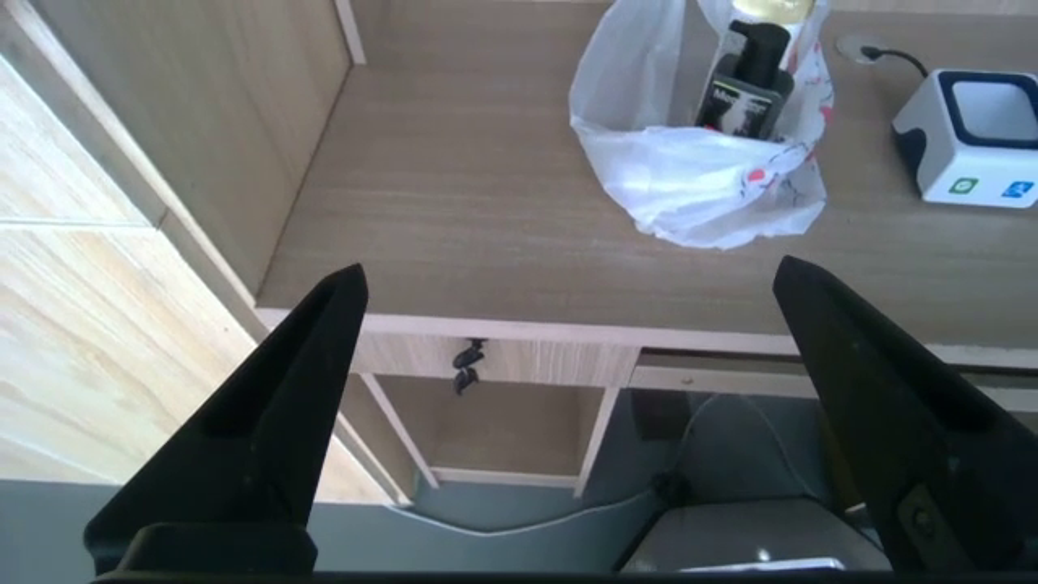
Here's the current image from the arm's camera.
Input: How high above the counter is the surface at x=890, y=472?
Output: 27.1 centimetres
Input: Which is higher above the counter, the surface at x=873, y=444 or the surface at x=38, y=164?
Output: the surface at x=873, y=444
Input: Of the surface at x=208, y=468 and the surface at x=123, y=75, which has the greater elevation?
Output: the surface at x=208, y=468
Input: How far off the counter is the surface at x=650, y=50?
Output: 3.0 centimetres
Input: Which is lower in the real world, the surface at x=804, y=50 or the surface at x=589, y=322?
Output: the surface at x=589, y=322
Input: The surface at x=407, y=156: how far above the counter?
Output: 0.0 centimetres
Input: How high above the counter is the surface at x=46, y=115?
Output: 19.8 centimetres
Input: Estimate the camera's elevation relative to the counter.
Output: 36.3 centimetres
